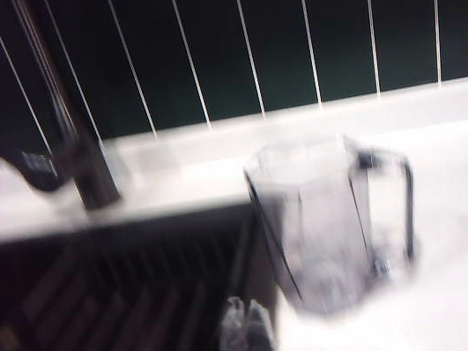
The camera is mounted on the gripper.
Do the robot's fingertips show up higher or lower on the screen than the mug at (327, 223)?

lower

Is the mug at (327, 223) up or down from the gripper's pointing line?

down

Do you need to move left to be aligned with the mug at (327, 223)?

no

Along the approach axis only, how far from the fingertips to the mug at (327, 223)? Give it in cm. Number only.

13.9

